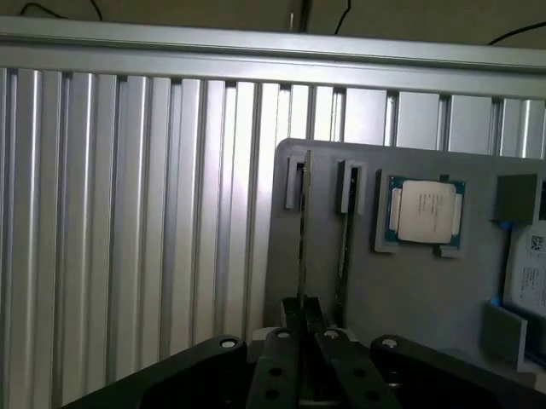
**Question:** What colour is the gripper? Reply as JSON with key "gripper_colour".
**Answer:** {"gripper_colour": "black"}

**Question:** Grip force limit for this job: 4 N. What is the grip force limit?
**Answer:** The grip force limit is 4 N.

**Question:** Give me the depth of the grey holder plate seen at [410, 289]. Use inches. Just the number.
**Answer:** 9.6

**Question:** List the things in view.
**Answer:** In view are a gripper, a ridged metal surface, a grey plate, a processor chip, thin upright sticks, a labelled drive-like part and some cables.

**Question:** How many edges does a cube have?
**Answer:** Twelve edges

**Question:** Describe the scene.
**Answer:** A black gripper reaches in from the bottom over a ridged silver metal surface. On the right, a grey plate holds a processor chip, thin upright sticks and a labelled, drive-like part at the edge. A few dark cables show at the top.

